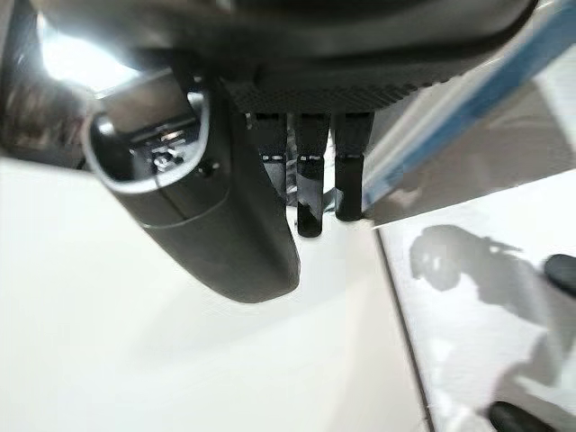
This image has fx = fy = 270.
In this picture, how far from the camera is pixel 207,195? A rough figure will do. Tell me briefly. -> The z-distance from the camera to pixel 207,195 is 52 millimeters.
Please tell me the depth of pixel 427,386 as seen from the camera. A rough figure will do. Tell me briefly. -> Pixel 427,386 lies at roughly 654 millimeters from the camera.
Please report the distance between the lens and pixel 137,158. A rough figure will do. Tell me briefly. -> From the lens, pixel 137,158 is about 51 millimeters away.
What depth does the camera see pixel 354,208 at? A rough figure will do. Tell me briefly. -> The camera is separated from pixel 354,208 by 150 millimeters.
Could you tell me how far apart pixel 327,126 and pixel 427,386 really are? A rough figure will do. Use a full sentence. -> The real-world distance between pixel 327,126 and pixel 427,386 is approximately 753 millimeters.
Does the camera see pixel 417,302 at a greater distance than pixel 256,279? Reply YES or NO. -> YES
